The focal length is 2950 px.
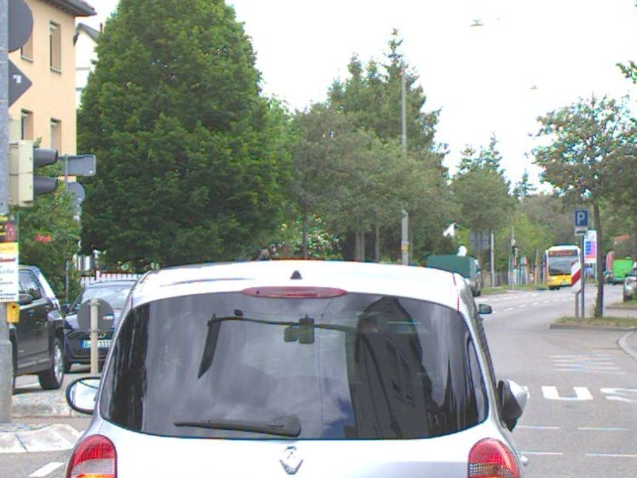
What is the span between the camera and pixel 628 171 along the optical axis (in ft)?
235

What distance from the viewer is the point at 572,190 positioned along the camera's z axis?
7432 centimetres

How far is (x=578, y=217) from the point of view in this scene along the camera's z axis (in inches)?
2875

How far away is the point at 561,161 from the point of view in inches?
2870

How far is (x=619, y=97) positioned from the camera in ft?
239
